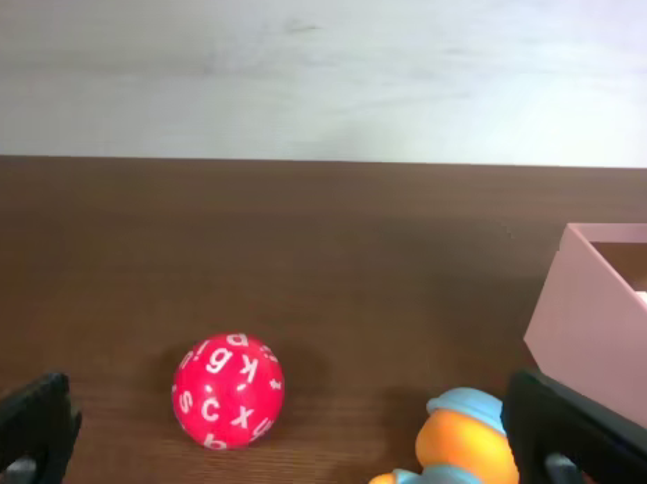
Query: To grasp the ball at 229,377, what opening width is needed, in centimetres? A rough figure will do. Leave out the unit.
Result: 6
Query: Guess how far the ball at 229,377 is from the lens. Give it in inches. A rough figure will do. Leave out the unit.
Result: 9
